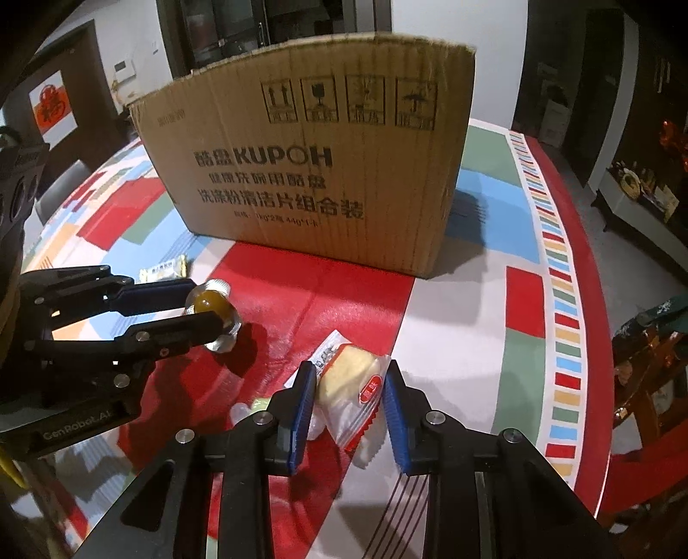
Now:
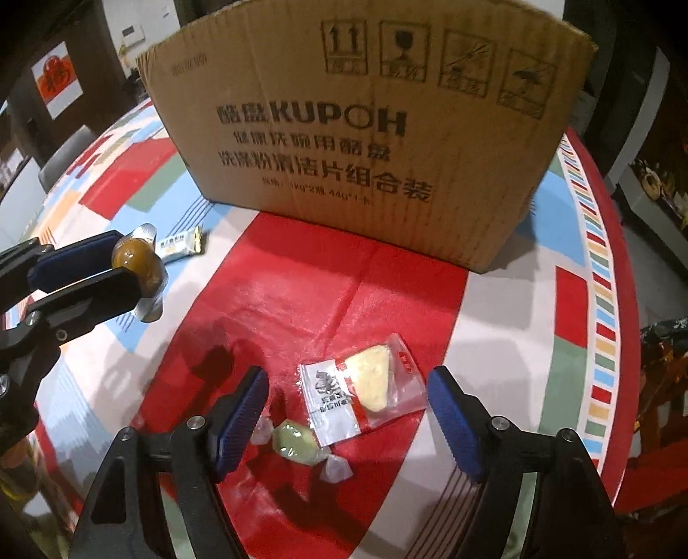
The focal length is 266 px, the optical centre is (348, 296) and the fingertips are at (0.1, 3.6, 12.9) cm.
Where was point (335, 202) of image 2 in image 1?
[292, 228]
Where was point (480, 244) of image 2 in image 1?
[416, 252]
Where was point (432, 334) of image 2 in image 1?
[382, 335]
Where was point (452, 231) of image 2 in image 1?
[388, 242]
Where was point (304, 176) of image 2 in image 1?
[265, 208]
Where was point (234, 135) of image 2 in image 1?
[209, 176]
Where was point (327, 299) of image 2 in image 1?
[291, 312]
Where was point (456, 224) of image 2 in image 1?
[390, 236]
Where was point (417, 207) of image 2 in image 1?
[355, 224]
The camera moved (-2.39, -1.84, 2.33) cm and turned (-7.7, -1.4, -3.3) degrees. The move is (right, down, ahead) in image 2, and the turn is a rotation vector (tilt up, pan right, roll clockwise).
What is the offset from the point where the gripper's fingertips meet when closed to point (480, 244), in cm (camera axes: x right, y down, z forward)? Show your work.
Match in image 1: (416, 252)
Lens distortion: too large to triangulate
Depth by eye ≈ 13.0 cm
Right of the camera ≈ 7.2 cm
Down from the camera ≈ -2.8 cm
Offset = (right, down, depth) - fingertips = (7.2, -2.8, 13.0) - (0.1, 3.6, 12.9) = (7.1, -6.4, 0.1) cm
If I closed now, would that point be between the fingertips? no
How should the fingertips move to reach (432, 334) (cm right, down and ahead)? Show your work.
Match in image 1: (382, 335)
Lens distortion: too large to triangulate
Depth by eye ≈ 14.1 cm
Right of the camera ≈ 4.7 cm
Down from the camera ≈ 2.1 cm
Offset = (right, down, depth) - fingertips = (4.7, 2.1, 14.1) - (0.1, 3.6, 12.9) = (4.6, -1.5, 1.2) cm
If I closed now, would that point be between the fingertips? no
